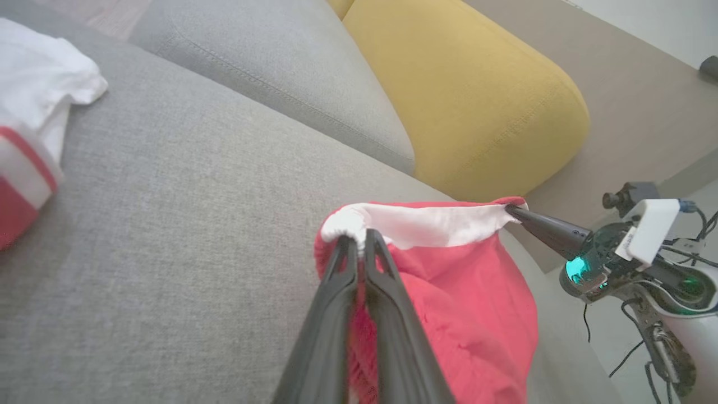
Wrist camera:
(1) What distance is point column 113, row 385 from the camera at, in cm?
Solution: Roughly 9.1 cm from the viewpoint.
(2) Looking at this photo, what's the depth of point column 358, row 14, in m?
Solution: Depth: 1.174 m.
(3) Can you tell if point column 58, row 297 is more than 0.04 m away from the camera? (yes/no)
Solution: Yes
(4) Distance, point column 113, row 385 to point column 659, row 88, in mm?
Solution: Approximately 1041 mm.
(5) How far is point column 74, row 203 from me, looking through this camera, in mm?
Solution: Roughly 115 mm.
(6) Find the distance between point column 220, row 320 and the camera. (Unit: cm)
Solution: Looks like 12.5 cm.
